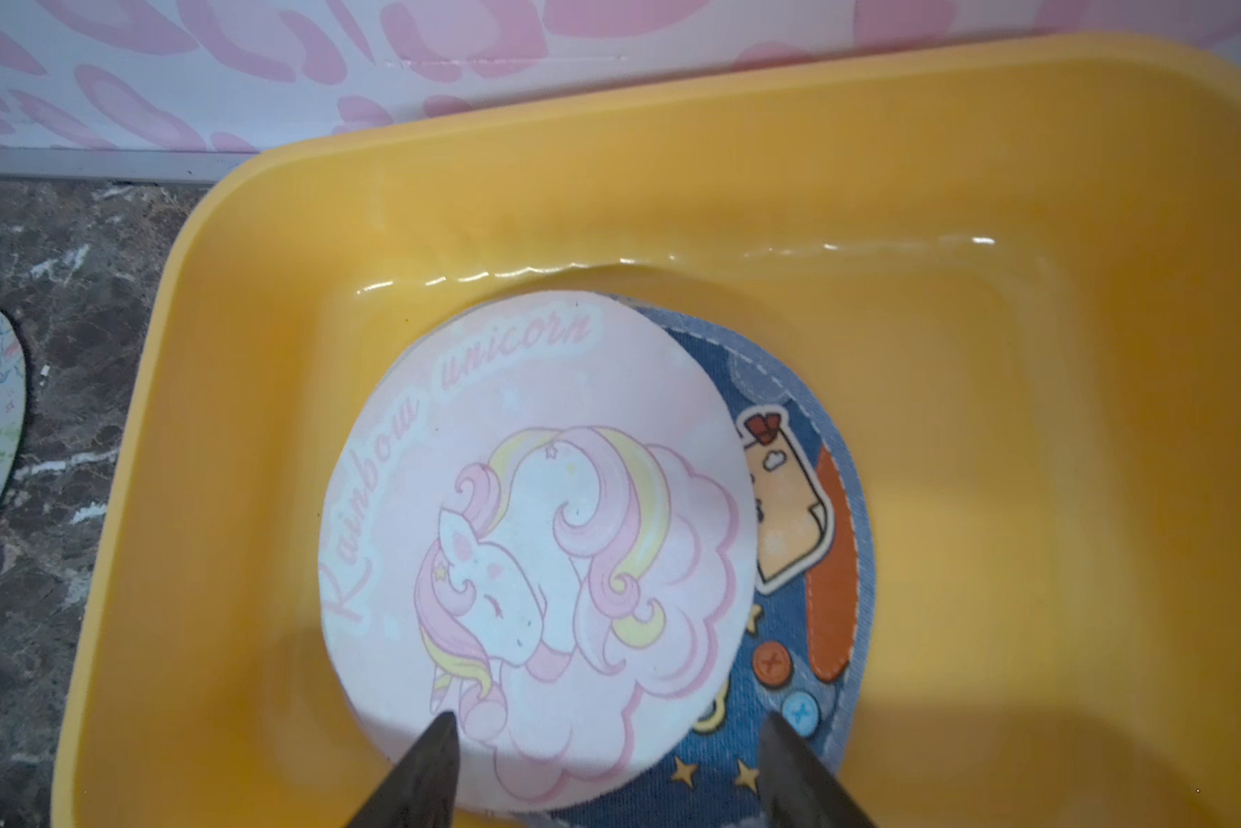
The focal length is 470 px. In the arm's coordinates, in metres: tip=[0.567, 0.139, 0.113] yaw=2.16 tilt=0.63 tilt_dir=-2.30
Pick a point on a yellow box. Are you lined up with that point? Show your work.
Yellow box: at (157, 363)
Going straight down, the gripper lands at: (655, 608)
Error right in the image ≈ -0.174 m
Error up in the image ≈ 0.079 m
Image right, in the arm's axes = (cos(yaw), sin(yaw)) = (cos(2.16), sin(2.16)) = (-0.556, 0.831)
Image up, in the arm's axes = (-sin(yaw), cos(yaw)) = (-0.831, -0.556)
Move = error right × image right + error up × image up = -0.174 × (-0.556, 0.831) + 0.079 × (-0.831, -0.556) = (0.031, -0.189) m
Goal = tip + move = (0.567, 0.139) + (0.031, -0.189) = (0.598, -0.050) m
Length of the move = √(0.031² + (-0.189)²) = 0.192 m
Lined up (within 0.02 m)? 0.192 ≥ 0.02, so no
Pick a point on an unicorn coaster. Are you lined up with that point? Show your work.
Unicorn coaster: at (534, 544)
Going straight down, the gripper lands at: (655, 608)
Error right in the image ≈ -0.045 m
Error up in the image ≈ 0.018 m
Image right, in the arm's axes = (cos(yaw), sin(yaw)) = (cos(2.16), sin(2.16)) = (-0.556, 0.831)
Image up, in the arm's axes = (-sin(yaw), cos(yaw)) = (-0.831, -0.556)
Move = error right × image right + error up × image up = -0.045 × (-0.556, 0.831) + 0.018 × (-0.831, -0.556) = (0.010, -0.047) m
Goal = tip + move = (0.567, 0.139) + (0.010, -0.047) = (0.577, 0.092) m
Length of the move = √(0.010² + (-0.047)²) = 0.048 m
Lined up (within 0.02 m)? 0.048 ≥ 0.02, so no
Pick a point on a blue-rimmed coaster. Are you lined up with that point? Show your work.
Blue-rimmed coaster: at (809, 580)
Going straight down, the gripper lands at: (655, 608)
Error right in the image ≈ 0.054 m
Error up in the image ≈ 0.009 m
Image right, in the arm's axes = (cos(yaw), sin(yaw)) = (cos(2.16), sin(2.16)) = (-0.556, 0.831)
Image up, in the arm's axes = (-sin(yaw), cos(yaw)) = (-0.831, -0.556)
Move = error right × image right + error up × image up = 0.054 × (-0.556, 0.831) + 0.009 × (-0.831, -0.556) = (-0.038, 0.040) m
Goal = tip + move = (0.567, 0.139) + (-0.038, 0.040) = (0.529, 0.179) m
Length of the move = √((-0.038)² + 0.040²) = 0.055 m
Lined up (within 0.02 m)? 0.055 ≥ 0.02, so no
